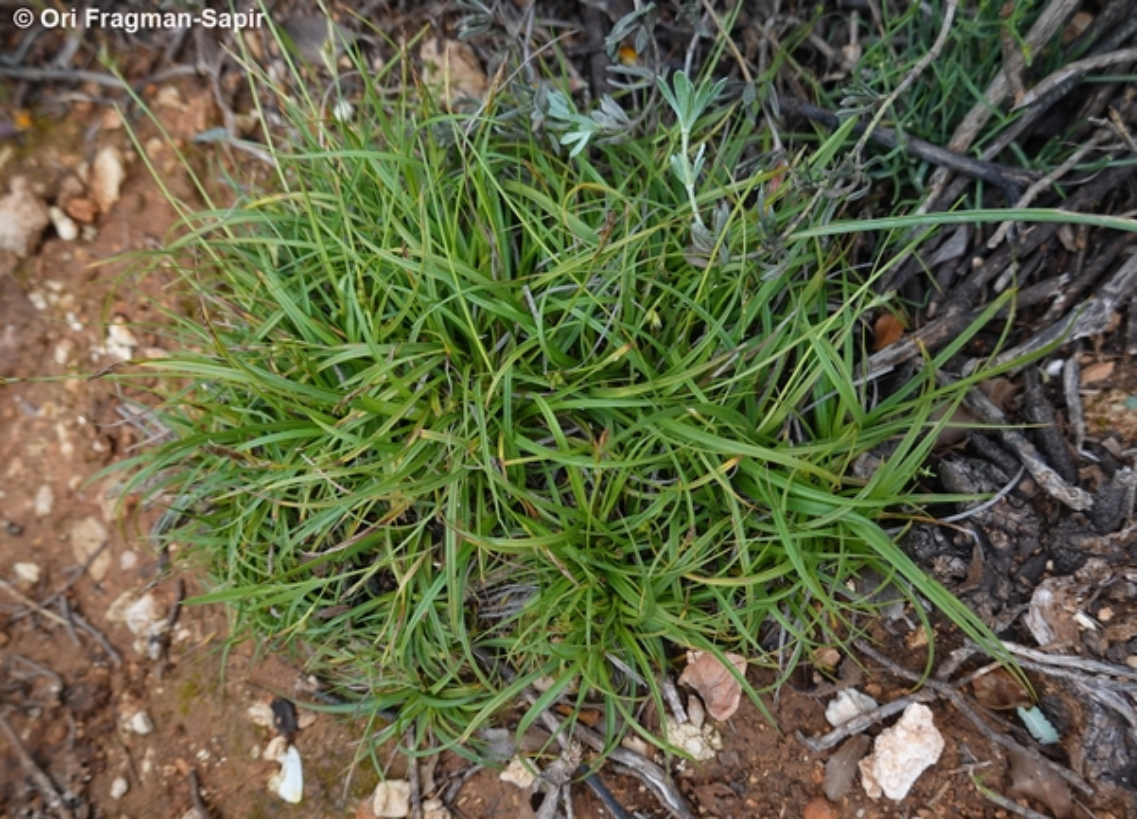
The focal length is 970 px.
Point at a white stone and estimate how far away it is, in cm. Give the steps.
Location: (901, 753)
Endpoints: (871, 797), (929, 708)
Apparent size = √((929 − 871)² + (797 − 708)²) = 106 px
Physical size ≈ 3.5 cm
Distance = focal length × physical size ÷ apparent size = 970 × 3.5 ÷ 106 = 32.0 cm
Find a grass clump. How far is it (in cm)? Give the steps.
Location: (532, 411)
Endpoints: (161, 396), (948, 411)
Apparent size = √((948 − 161)² + (411 − 396)²) = 787 px
Physical size ≈ 27.5 cm
Distance = focal length × physical size ÷ apparent size = 970 × 27.5 ÷ 787 = 33.9 cm
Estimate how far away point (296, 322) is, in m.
0.342
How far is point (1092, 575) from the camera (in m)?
0.316
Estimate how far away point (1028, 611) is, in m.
0.324
